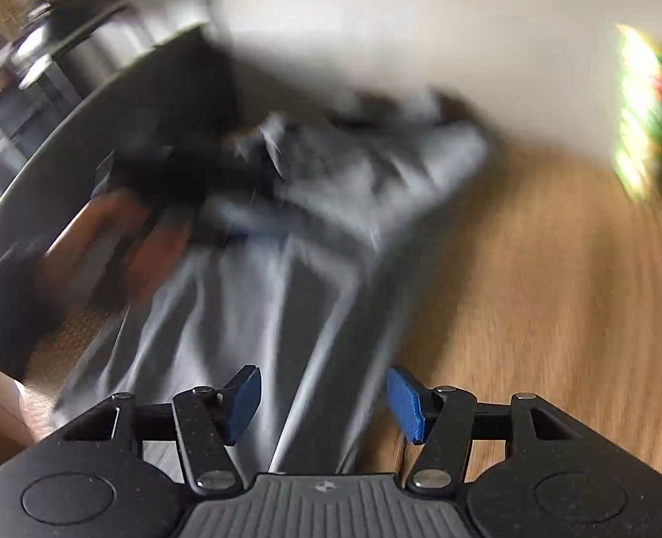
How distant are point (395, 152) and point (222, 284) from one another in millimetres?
289

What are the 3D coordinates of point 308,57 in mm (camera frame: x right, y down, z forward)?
(-35, -361, 551)

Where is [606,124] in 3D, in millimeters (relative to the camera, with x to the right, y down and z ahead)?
(352, -192, 344)

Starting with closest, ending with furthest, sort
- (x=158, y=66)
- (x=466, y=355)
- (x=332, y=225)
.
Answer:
(x=466, y=355), (x=332, y=225), (x=158, y=66)

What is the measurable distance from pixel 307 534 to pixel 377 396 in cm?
25.2

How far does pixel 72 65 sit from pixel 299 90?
1.099 m

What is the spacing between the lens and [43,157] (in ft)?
1.547

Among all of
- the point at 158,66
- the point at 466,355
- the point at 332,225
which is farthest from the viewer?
the point at 158,66

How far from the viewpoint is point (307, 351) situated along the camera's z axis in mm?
330

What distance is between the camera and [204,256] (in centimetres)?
44.3

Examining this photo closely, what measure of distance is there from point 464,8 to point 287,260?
0.397 meters

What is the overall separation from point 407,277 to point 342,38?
0.397 m

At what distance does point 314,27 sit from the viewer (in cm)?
50.0

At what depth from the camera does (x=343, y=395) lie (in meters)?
0.288

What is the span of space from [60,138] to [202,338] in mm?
478

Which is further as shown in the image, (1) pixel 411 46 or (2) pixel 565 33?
(1) pixel 411 46

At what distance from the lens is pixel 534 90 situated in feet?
1.262

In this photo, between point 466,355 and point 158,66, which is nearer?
point 466,355

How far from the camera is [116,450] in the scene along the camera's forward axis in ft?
0.183

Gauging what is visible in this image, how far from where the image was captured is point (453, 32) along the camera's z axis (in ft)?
1.295

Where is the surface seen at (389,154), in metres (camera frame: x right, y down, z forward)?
(0.081, -0.159, 0.488)

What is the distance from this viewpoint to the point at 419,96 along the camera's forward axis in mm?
484

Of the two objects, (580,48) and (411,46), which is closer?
(580,48)
